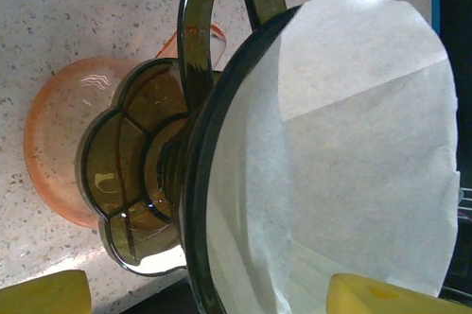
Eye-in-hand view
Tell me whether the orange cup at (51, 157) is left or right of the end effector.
left
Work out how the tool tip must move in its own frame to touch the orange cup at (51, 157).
left 9.1 cm / down 2.5 cm / forward 12.1 cm
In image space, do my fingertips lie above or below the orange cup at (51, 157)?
below
